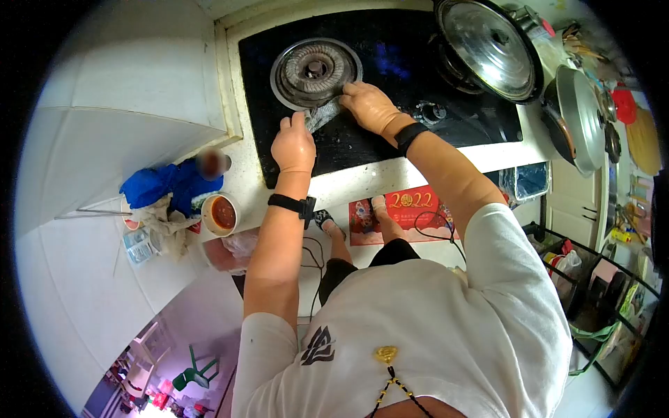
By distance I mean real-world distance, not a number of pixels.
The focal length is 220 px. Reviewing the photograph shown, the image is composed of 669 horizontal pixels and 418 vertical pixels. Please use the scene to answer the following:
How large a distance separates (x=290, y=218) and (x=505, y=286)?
1.088 ft

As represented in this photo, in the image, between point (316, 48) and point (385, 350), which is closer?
point (385, 350)

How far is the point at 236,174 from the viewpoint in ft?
1.55

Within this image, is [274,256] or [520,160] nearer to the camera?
[274,256]

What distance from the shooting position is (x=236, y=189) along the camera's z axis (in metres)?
0.48

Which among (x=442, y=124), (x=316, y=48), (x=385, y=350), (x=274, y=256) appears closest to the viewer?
(x=385, y=350)

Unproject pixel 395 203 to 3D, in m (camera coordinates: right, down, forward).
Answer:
(0.331, -0.125, 1.278)

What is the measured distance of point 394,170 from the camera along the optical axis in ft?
1.59

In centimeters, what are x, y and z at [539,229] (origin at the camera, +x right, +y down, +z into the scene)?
(178.0, 4.9, 130.1)

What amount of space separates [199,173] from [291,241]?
29.5cm

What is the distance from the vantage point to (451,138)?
1.511ft

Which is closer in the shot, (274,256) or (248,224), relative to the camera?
(274,256)

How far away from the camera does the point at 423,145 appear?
12.33 inches

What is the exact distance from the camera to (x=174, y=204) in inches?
16.97

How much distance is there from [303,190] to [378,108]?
211mm

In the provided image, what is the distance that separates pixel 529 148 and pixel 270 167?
78.1cm

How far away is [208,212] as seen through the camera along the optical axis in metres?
0.46

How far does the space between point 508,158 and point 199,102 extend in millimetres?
785

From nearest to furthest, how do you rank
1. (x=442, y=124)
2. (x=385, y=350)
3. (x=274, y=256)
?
(x=385, y=350)
(x=274, y=256)
(x=442, y=124)

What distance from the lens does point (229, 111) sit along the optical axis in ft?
1.29

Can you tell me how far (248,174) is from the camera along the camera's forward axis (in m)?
0.47

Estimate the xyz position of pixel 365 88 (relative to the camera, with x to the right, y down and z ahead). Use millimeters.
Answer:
(46, -261, 352)

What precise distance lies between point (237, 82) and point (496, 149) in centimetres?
71.5
